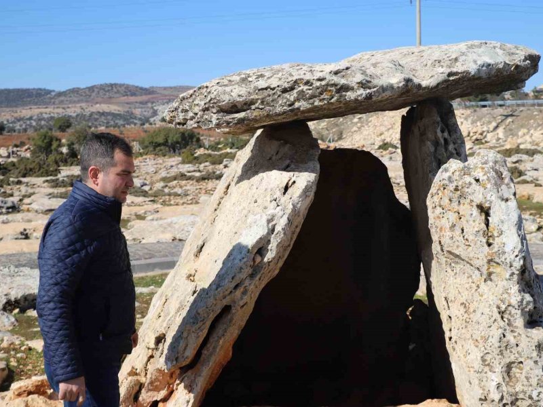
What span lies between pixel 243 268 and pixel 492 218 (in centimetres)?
197

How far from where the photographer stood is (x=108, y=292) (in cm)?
409

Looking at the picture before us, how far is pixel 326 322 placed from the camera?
828 centimetres

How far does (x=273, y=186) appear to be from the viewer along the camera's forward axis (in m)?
5.88

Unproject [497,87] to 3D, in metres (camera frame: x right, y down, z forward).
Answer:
(2.33, -1.20, 6.79)

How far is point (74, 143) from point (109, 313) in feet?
172

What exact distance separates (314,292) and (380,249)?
0.97 meters

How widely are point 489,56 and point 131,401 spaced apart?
437cm

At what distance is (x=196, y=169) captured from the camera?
36859 mm

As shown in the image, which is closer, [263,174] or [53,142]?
[263,174]

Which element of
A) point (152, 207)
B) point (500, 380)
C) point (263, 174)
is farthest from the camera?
point (152, 207)

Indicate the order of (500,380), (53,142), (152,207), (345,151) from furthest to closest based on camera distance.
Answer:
(53,142), (152,207), (345,151), (500,380)

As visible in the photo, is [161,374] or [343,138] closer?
[161,374]

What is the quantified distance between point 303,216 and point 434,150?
5.36 ft

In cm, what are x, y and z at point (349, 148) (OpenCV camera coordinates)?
(100, -71, 852)

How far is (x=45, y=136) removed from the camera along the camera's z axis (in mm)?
49520

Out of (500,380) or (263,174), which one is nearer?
(500,380)

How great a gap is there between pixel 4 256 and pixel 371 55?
9435 mm

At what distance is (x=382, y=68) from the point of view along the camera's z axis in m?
5.82

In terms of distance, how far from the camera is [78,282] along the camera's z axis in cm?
390

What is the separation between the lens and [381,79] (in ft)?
18.4

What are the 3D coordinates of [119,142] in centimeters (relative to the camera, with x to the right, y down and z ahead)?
(-97, -39, 426)

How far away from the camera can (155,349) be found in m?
5.68
